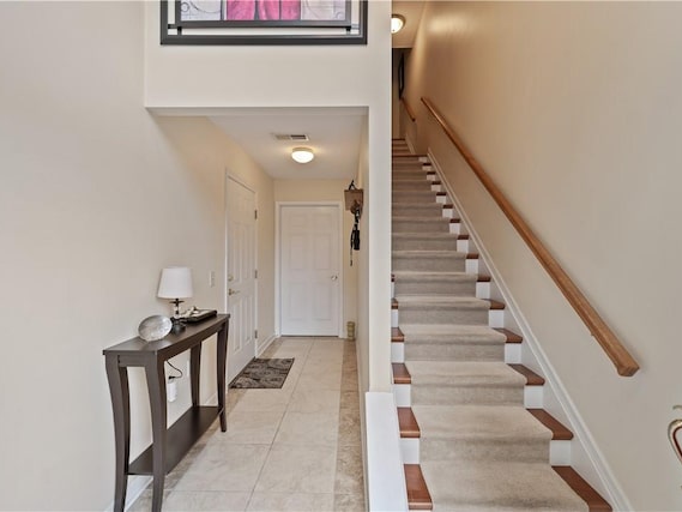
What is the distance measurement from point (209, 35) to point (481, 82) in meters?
2.17

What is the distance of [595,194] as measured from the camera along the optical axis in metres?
1.63

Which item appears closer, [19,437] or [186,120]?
[19,437]

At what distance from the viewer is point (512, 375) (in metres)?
2.11

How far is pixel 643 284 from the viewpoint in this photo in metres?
1.35

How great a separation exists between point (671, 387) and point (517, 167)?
1.56m

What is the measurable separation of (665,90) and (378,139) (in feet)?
3.73

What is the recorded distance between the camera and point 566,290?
5.51 feet

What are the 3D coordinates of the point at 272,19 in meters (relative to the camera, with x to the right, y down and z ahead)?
(-0.38, -1.31, 2.04)

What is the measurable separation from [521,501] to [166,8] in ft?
9.98

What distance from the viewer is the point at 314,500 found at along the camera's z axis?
1.92 metres

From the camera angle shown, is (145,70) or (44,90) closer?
(44,90)

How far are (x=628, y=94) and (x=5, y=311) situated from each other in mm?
2409

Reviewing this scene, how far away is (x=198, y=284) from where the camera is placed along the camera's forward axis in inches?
110

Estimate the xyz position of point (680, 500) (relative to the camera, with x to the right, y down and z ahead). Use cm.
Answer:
(109, 78, 118)

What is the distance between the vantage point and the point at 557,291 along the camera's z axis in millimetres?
1932

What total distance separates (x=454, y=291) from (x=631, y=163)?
1.60 metres

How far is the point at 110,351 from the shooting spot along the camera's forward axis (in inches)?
66.0

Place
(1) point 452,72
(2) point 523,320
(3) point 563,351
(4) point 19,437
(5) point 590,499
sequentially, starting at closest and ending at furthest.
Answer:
(4) point 19,437 → (5) point 590,499 → (3) point 563,351 → (2) point 523,320 → (1) point 452,72

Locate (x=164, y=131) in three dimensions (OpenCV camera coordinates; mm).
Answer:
(-1089, -771, 2266)

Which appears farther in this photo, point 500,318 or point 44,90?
point 500,318

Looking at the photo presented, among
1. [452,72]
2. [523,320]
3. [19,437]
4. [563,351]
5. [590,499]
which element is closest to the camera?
[19,437]

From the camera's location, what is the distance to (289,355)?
446 cm
